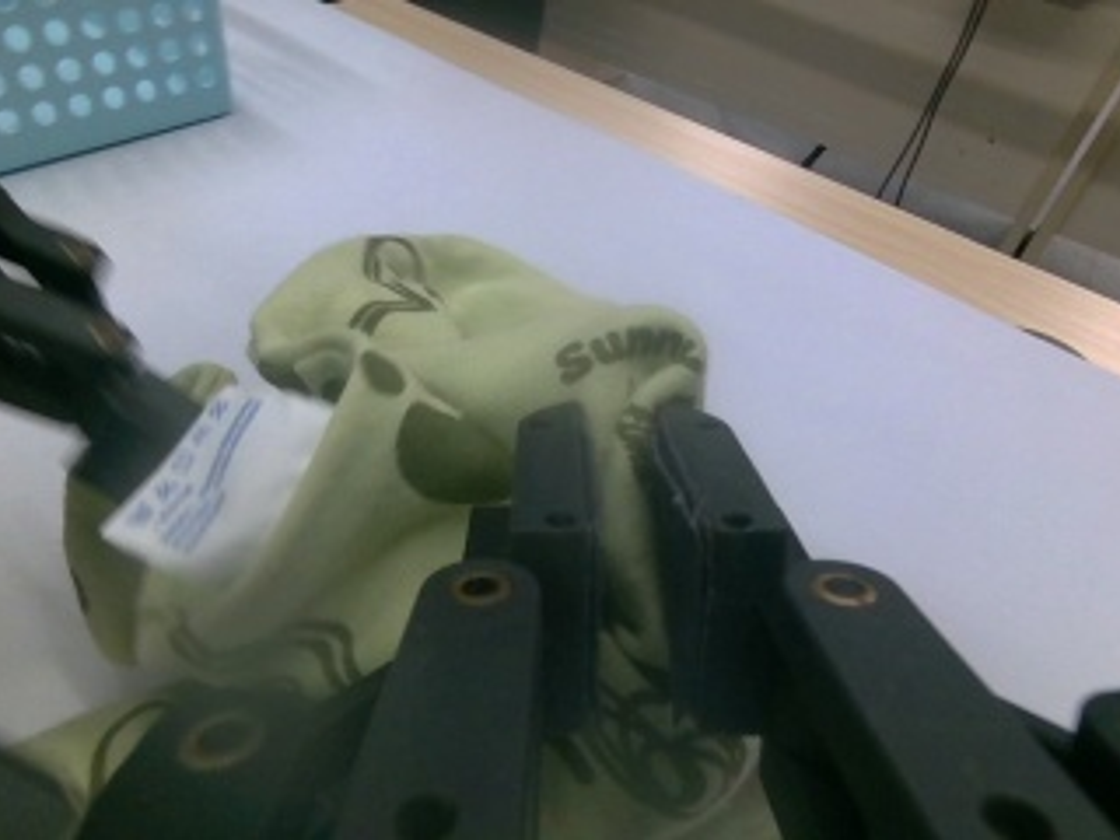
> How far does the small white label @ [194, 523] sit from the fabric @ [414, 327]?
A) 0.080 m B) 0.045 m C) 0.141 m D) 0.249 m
B) 0.045 m
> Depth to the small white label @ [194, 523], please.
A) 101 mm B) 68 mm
A) 101 mm
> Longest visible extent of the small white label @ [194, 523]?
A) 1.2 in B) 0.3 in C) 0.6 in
A) 1.2 in
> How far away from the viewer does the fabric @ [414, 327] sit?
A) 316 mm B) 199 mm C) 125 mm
C) 125 mm
